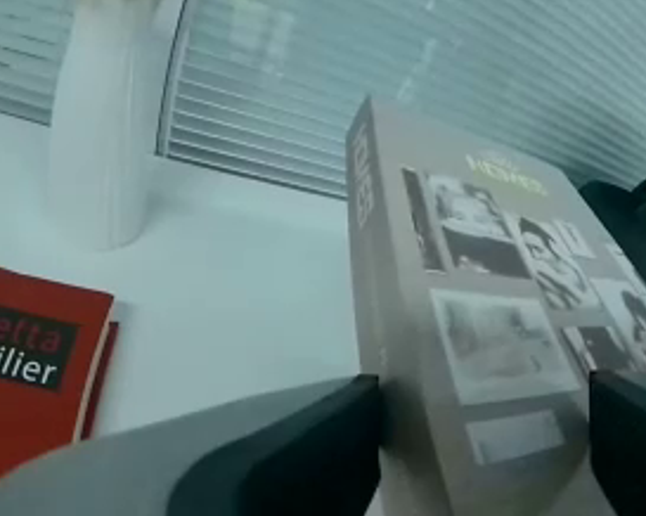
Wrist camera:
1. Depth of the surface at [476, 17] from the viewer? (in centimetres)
It's about 39.6 centimetres away.
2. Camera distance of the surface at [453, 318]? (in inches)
Depth: 3.7 inches.
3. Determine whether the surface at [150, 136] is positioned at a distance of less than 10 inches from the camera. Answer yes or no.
no
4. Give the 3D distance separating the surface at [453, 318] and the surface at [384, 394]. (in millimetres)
Somewhere around 27 millimetres.
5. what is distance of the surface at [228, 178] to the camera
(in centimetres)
Its depth is about 51.1 centimetres.
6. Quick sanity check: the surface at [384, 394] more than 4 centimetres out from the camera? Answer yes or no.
yes
